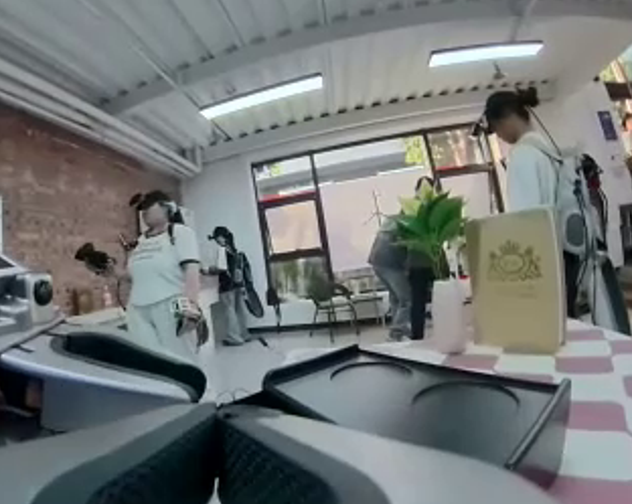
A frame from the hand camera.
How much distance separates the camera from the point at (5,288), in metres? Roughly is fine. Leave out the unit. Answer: 0.1
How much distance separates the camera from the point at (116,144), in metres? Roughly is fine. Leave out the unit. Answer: 2.8
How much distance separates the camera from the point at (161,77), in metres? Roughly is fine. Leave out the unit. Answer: 2.5
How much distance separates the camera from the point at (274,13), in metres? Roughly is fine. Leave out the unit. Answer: 2.1
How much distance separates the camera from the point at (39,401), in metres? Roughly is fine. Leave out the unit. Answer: 0.1
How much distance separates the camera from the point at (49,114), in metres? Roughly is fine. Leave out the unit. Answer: 1.8
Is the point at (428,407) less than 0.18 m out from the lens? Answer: no
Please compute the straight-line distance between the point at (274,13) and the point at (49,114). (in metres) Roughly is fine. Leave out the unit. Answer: 2.1
